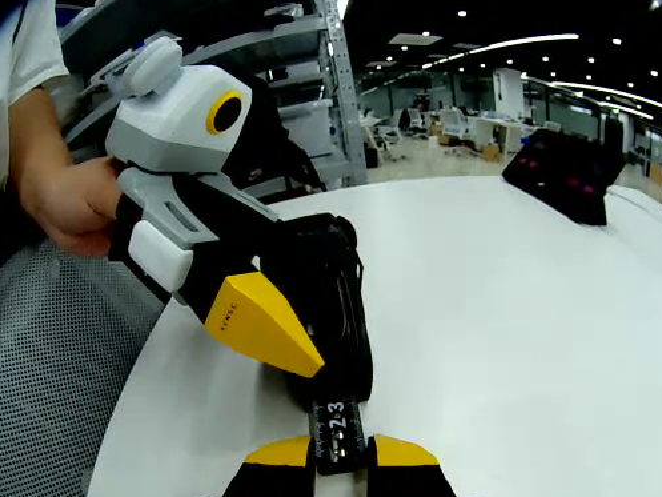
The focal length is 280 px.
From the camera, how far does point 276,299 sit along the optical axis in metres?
0.118

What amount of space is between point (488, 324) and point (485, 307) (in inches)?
0.68

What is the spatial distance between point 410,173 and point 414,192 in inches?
106.42

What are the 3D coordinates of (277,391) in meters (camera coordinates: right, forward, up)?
(-0.032, 0.147, -0.082)

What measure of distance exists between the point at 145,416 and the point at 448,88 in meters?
6.419

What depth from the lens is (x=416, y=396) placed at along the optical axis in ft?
0.421

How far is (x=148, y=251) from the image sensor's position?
4.02 inches

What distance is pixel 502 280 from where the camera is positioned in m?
0.195

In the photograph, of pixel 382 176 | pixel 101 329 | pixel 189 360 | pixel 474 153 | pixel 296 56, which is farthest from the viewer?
pixel 474 153

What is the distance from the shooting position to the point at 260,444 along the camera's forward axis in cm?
11.7

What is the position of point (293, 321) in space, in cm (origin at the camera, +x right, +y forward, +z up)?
(-1.6, 11.6, -3.1)

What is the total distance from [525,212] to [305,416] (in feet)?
1.098

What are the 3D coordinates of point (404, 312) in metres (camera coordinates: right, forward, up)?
(0.050, 0.185, -0.043)

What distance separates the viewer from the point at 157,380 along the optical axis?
165 mm

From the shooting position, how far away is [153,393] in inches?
6.05

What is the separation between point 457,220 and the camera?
0.294m

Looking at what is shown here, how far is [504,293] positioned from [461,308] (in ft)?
0.132

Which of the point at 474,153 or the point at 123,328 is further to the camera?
the point at 474,153

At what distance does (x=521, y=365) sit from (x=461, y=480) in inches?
3.08

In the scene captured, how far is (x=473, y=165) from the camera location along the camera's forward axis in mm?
2985

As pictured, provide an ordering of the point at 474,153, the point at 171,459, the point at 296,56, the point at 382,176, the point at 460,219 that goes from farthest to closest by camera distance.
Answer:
the point at 474,153 → the point at 382,176 → the point at 296,56 → the point at 460,219 → the point at 171,459

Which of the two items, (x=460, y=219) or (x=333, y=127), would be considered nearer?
(x=460, y=219)

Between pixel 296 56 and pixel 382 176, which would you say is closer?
pixel 296 56
